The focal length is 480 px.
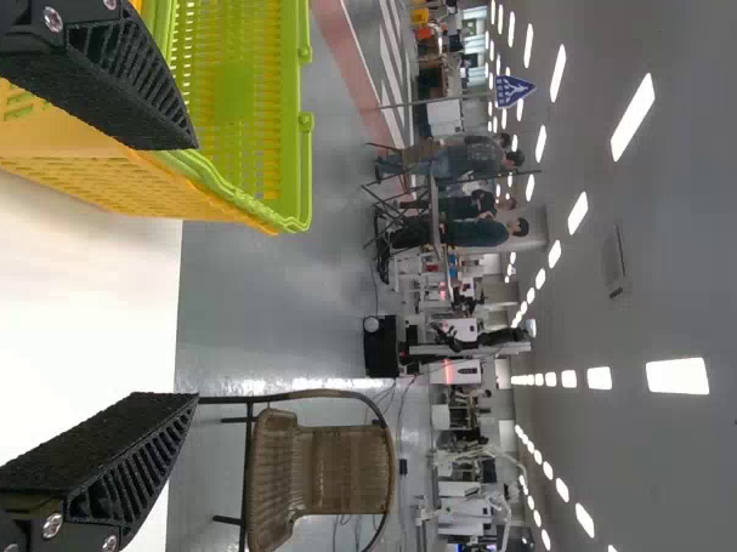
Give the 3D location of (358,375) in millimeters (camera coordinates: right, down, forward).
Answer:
(-87, 896, 4314)

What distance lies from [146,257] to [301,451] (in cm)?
137.2

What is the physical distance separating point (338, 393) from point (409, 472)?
204.52 inches

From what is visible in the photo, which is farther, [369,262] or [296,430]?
[369,262]

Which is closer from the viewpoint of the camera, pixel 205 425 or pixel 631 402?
pixel 205 425

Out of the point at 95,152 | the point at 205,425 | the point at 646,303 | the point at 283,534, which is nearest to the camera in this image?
the point at 95,152

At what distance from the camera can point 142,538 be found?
54.0 centimetres

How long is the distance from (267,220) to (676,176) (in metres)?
4.261

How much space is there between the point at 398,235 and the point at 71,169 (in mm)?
5665

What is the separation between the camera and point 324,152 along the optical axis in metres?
3.935

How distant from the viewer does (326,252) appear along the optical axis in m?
3.686

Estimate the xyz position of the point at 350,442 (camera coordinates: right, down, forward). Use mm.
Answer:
(-69, 637, 1833)

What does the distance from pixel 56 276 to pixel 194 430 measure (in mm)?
1553

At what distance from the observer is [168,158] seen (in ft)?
1.001

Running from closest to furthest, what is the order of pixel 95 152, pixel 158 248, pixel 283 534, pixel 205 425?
1. pixel 95 152
2. pixel 158 248
3. pixel 283 534
4. pixel 205 425

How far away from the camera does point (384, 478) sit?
180.0 centimetres

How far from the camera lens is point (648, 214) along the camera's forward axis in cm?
432.9

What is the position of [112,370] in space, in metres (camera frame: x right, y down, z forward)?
(-0.278, 0.103, 0.516)

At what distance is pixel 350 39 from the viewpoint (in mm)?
4442

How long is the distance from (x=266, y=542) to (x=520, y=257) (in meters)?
7.373

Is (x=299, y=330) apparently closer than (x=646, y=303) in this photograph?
Yes

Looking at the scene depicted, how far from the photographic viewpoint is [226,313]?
2.146 metres

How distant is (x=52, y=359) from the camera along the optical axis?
1.461 ft
